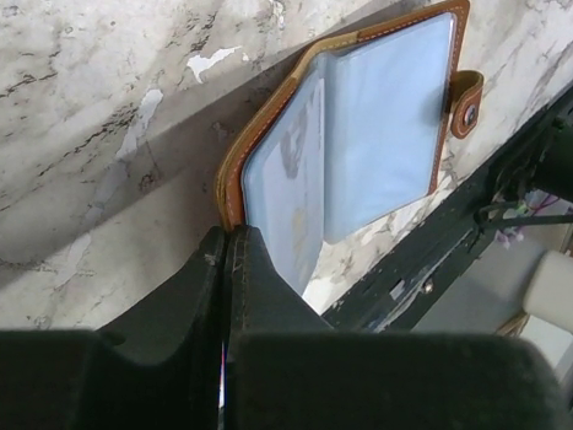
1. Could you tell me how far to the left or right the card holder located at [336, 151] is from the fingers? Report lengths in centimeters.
Maybe 3.9 centimeters to the right.
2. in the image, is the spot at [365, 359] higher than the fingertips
No.
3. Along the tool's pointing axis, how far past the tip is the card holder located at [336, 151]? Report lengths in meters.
0.056 meters more.
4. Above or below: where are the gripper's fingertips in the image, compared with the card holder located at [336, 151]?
In the image, the gripper's fingertips are below the card holder located at [336, 151].
